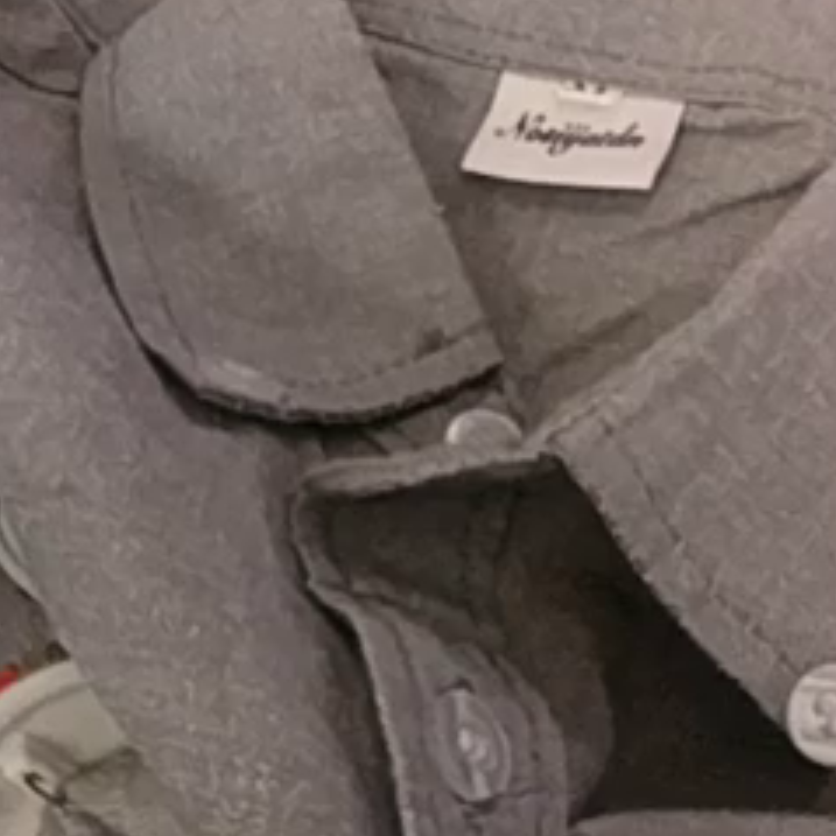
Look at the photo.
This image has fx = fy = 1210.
> Compared with the collar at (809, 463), is the white label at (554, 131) on the right or the left in the picture?
left
> Down or up in the picture: which way must the white label go to end up at the collar?
down
